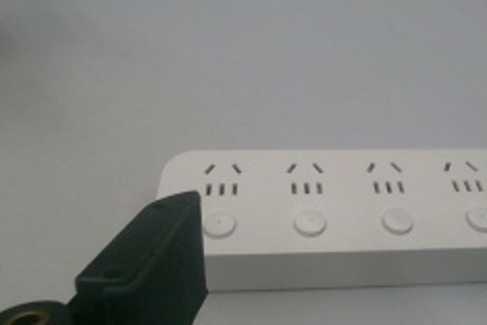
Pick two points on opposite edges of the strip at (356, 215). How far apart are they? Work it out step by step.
True size ≈ 7.1 cm
Edges: (356, 151), (356, 286)
Size in pixels = 286 - 151 = 135 px
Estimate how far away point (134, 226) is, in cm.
8.5
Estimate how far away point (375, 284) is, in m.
0.220
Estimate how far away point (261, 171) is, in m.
0.229
